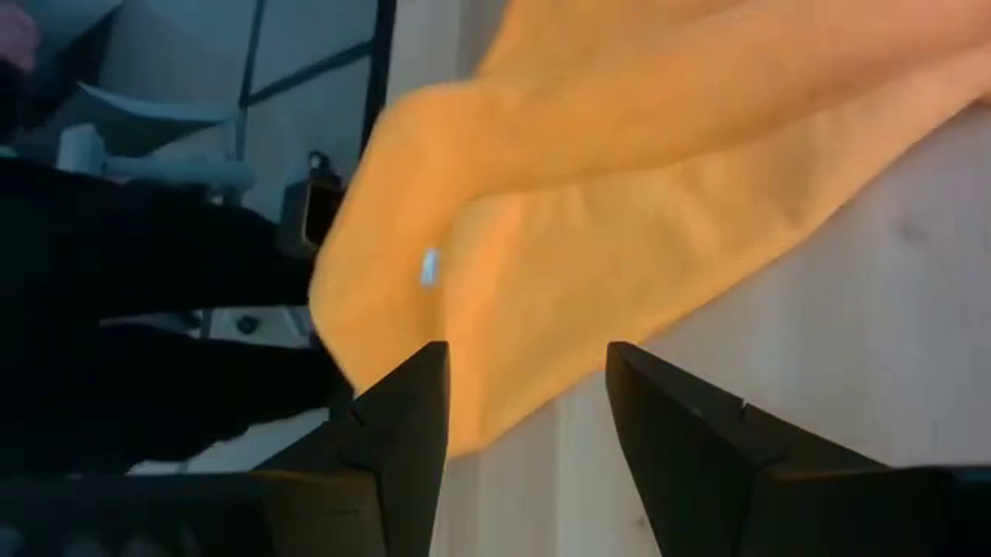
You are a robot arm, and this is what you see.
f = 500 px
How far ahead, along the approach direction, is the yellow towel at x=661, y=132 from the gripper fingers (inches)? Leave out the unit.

6.3

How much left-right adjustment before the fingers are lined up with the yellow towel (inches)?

right 2.8

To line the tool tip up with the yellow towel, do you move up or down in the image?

up

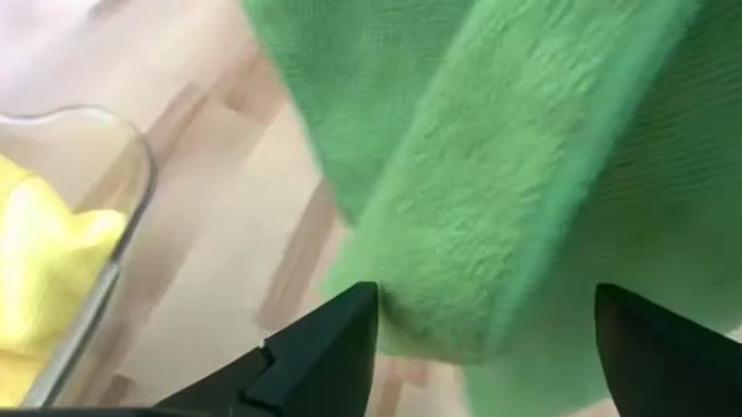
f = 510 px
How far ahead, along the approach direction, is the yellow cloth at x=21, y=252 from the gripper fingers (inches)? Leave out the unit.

2.5

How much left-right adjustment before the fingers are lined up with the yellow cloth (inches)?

left 6.1

